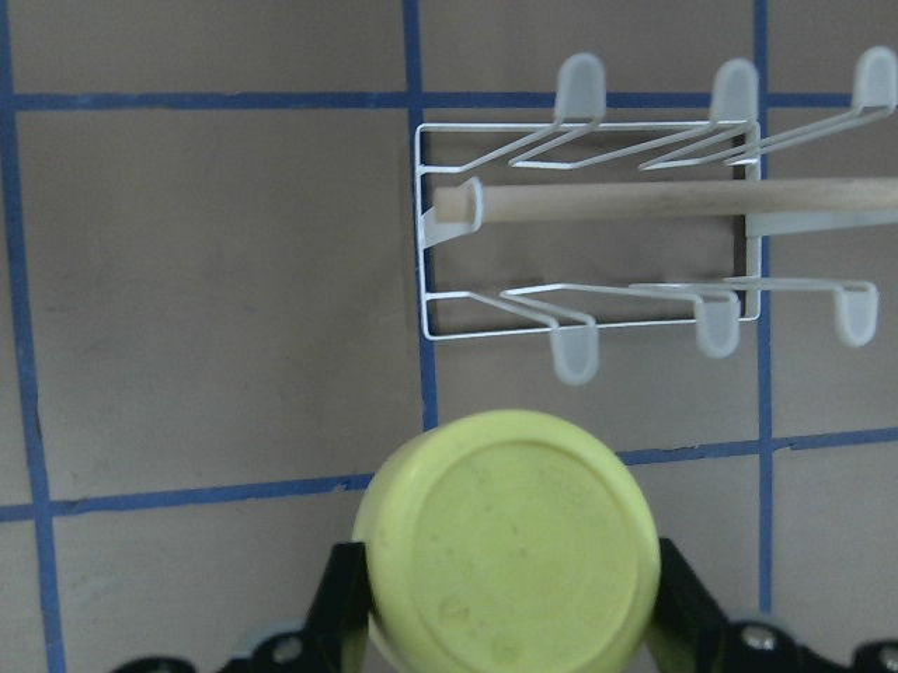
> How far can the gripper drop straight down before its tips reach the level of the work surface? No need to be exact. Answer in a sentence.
The tips are 266 mm up.
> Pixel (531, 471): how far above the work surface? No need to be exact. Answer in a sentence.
Its height is 287 mm.
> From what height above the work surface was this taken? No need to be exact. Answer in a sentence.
The camera is at 417 mm.
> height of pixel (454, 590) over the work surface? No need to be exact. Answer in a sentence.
Its height is 294 mm.
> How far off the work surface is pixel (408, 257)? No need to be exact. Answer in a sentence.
It's 0 mm up.
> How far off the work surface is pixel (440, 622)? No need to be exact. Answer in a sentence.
Its height is 296 mm.
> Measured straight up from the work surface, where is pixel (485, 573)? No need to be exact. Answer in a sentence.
It's 294 mm up.
